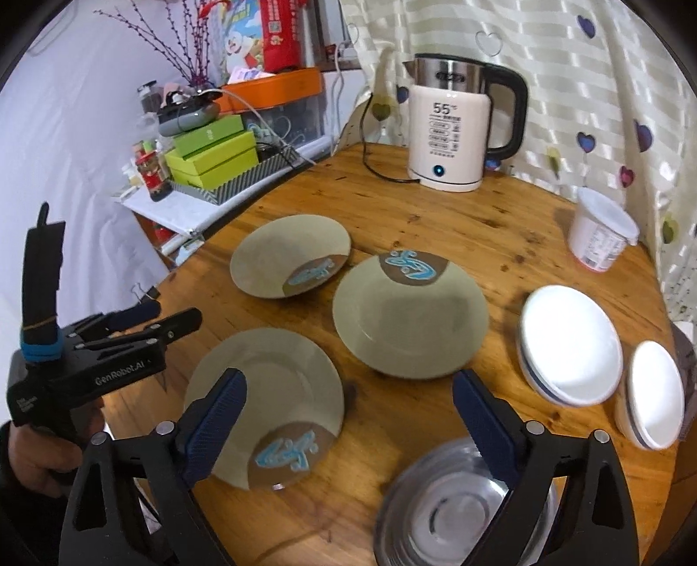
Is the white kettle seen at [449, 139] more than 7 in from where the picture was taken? yes
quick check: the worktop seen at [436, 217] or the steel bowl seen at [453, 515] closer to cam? steel bowl
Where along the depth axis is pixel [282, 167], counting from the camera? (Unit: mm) 560
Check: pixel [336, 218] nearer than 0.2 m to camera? no
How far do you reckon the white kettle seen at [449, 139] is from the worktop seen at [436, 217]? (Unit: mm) 136
